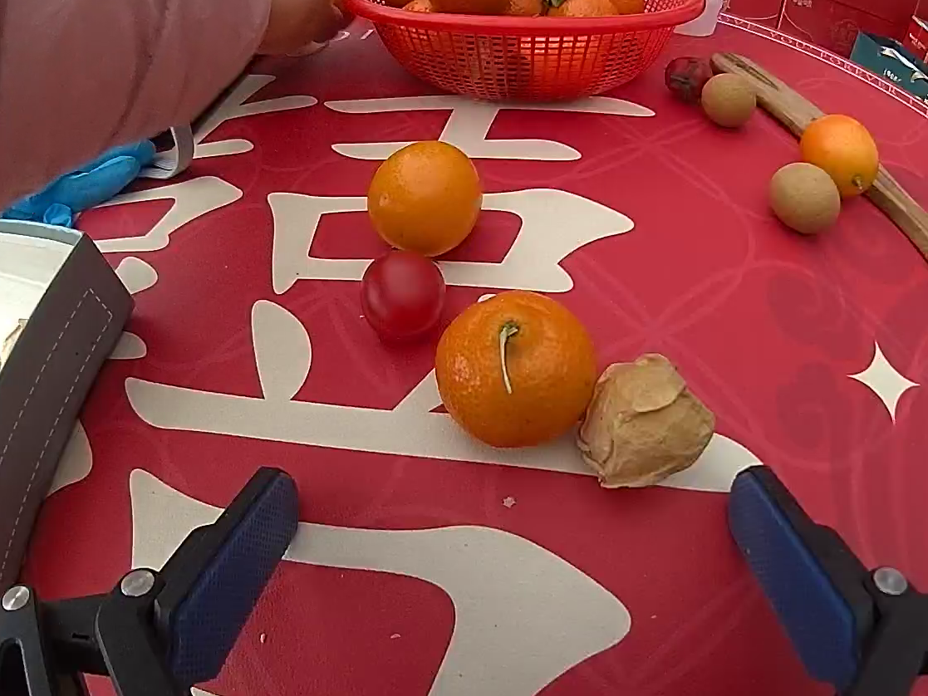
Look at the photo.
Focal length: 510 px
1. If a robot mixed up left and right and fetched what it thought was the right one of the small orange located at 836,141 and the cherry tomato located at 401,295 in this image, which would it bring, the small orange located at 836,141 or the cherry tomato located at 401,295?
the cherry tomato
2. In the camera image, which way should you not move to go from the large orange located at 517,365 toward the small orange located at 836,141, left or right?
left
